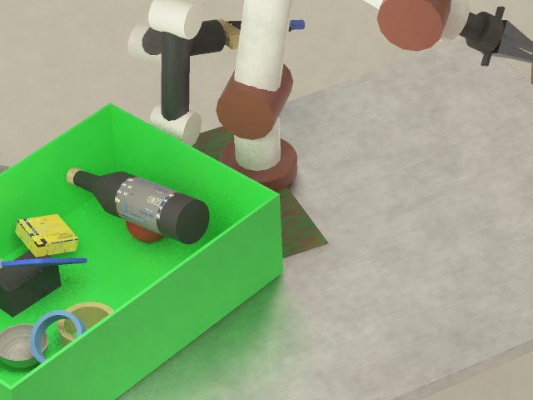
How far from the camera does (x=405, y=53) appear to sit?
566.5cm

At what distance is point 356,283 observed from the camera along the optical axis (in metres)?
3.580

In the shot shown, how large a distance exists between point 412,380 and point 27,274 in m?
0.668

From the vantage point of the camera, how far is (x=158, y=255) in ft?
11.976

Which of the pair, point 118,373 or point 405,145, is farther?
point 405,145

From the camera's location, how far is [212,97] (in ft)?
18.194

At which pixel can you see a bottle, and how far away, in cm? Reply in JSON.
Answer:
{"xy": [146, 204], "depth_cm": 349.3}

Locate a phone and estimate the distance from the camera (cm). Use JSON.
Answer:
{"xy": [43, 262], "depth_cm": 339.5}

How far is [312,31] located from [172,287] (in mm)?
2474

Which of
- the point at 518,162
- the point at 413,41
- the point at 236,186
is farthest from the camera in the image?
the point at 518,162

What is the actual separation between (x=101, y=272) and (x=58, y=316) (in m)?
0.227

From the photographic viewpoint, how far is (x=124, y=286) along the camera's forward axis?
3.592 meters

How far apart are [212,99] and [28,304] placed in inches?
80.63

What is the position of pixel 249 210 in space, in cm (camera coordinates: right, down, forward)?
(-2.9, 1.8, 357.6)

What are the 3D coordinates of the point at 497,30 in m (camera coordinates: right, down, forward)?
(0.369, -0.271, 3.392)

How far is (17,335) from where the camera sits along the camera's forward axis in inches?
136.92

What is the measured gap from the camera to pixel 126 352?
3355mm

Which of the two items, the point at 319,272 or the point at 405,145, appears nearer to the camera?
the point at 319,272

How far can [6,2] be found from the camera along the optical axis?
593.5 cm
